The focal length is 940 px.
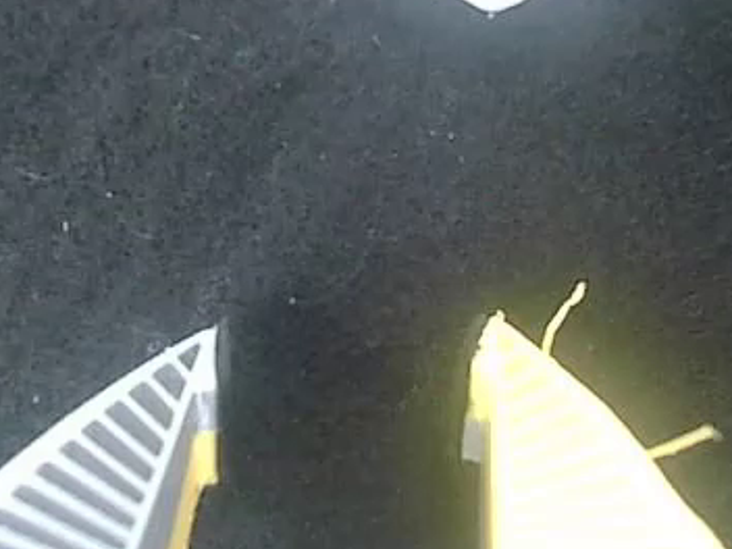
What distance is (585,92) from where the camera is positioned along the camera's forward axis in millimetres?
137

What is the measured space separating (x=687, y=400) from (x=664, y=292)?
0.057 ft

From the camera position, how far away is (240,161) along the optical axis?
132 millimetres

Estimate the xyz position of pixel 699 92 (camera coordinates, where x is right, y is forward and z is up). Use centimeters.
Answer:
(4.9, 14.0, 2.7)

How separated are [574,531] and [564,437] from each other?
0.015m

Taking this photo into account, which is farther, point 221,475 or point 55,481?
point 221,475

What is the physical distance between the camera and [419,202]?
0.448ft

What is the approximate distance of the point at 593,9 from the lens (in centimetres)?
13.5

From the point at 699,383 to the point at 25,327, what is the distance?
10.0cm

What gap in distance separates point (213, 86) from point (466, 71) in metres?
0.036

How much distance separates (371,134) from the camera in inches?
5.27

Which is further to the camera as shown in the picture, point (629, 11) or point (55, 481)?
point (629, 11)

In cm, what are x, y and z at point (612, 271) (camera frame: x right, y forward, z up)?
(3.6, 14.2, 0.1)

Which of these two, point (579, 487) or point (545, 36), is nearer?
point (579, 487)

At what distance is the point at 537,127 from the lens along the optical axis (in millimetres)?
137

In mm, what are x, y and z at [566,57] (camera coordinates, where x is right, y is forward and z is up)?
(29, 136, 31)

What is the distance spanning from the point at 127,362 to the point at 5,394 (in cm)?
1.8

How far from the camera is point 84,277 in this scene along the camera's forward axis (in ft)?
0.432

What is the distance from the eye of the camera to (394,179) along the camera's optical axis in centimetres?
13.5

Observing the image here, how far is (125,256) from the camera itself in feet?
0.433
